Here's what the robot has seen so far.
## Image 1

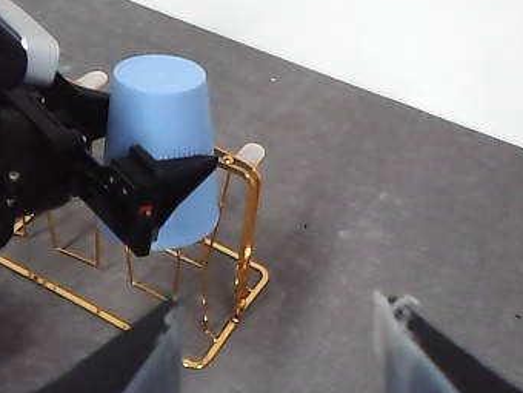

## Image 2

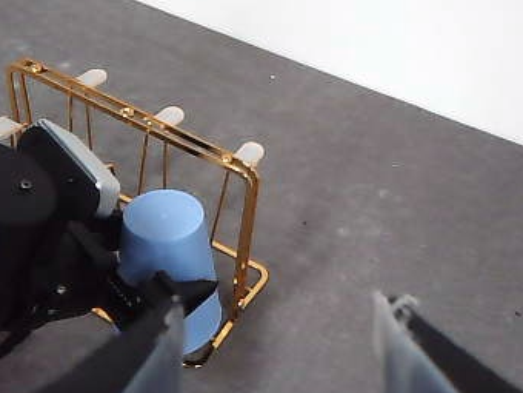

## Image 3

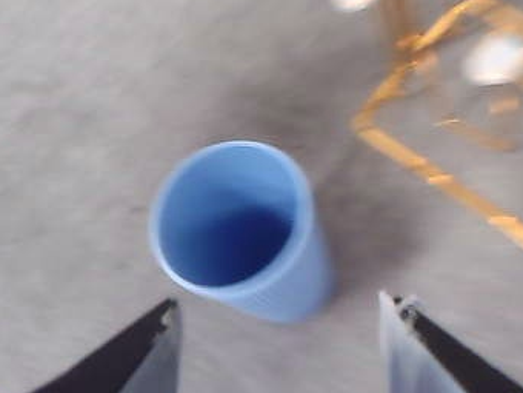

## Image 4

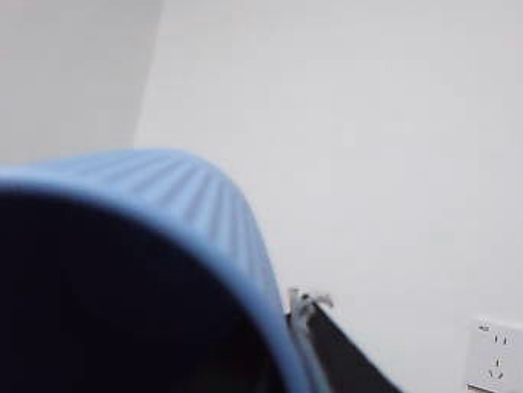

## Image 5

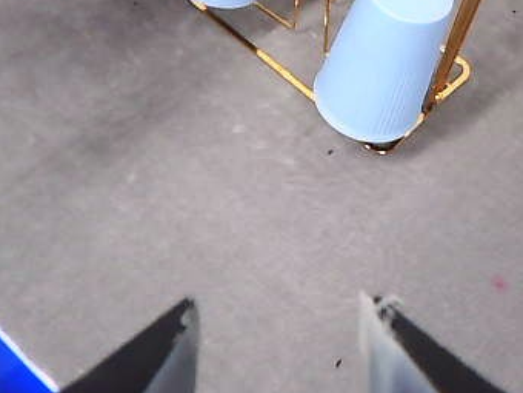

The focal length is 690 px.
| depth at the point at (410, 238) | 50.2 centimetres |
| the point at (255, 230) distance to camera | 49.7 centimetres |
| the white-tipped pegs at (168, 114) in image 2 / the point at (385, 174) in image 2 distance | 31.1 centimetres |
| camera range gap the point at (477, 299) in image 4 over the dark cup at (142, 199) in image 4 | 88.3 centimetres |
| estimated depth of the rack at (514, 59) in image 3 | 29.2 centimetres |
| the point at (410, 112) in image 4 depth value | 107.1 centimetres |
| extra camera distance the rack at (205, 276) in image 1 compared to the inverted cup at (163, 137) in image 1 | 24.0 centimetres |
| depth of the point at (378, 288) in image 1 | 65.5 centimetres |
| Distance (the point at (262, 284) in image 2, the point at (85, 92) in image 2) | 23.3 centimetres |
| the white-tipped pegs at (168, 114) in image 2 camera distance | 55.4 centimetres |
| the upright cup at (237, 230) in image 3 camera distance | 41.8 centimetres |
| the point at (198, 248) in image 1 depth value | 66.4 centimetres |
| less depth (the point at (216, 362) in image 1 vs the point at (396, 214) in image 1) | the point at (216, 362) in image 1 |
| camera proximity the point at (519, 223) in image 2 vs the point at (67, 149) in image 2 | the point at (67, 149) in image 2 |
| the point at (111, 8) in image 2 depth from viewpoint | 95.0 centimetres |
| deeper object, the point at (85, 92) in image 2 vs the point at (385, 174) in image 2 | the point at (385, 174) in image 2 |
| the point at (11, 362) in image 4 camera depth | 16.0 centimetres |
